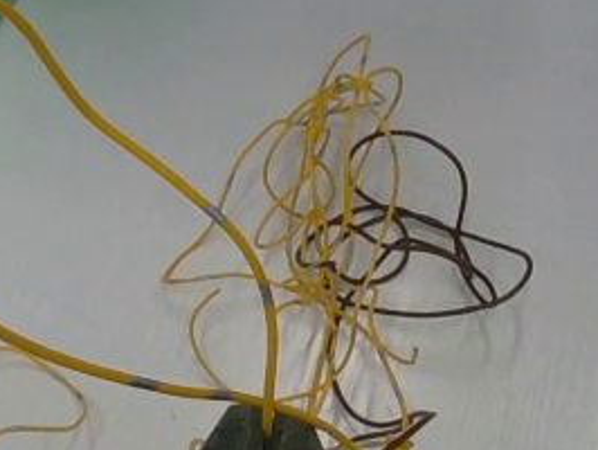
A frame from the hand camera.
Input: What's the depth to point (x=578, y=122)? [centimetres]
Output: 34.3 cm
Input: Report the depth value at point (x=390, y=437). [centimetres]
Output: 27.8 cm
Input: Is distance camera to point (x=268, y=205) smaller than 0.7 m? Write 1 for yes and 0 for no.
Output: 1
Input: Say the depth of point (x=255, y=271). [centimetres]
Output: 31.3 cm
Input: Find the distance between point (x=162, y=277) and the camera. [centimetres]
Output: 31.4 cm
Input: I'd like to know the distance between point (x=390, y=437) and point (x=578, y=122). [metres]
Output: 0.147 m
